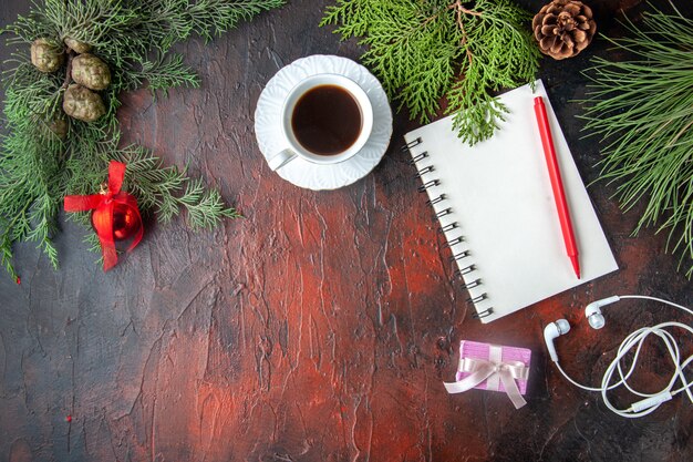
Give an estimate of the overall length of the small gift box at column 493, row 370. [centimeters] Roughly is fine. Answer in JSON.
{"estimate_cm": 7}

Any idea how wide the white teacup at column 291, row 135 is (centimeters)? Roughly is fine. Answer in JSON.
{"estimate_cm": 8}

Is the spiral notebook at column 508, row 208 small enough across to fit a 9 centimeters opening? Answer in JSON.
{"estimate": false}

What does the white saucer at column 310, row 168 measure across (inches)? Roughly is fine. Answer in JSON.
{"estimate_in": 5}

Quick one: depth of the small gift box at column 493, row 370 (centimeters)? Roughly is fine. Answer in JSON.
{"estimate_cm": 79}

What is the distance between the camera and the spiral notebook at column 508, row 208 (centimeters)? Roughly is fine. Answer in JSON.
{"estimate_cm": 81}

